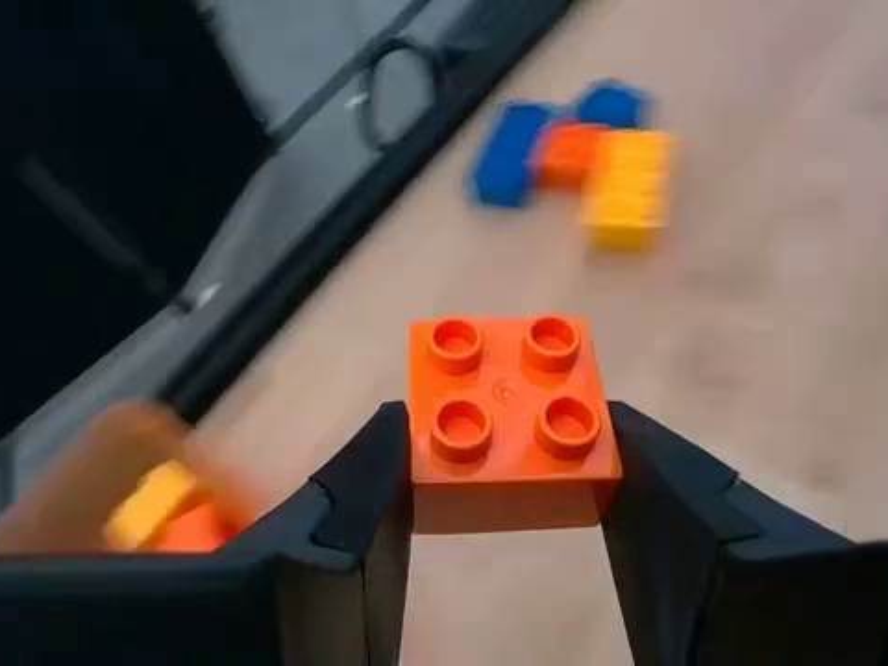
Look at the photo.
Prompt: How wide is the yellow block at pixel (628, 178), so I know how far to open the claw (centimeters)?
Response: 3.6

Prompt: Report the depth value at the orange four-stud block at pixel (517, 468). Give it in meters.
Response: 0.091

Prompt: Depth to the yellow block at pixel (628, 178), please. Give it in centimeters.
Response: 29.9

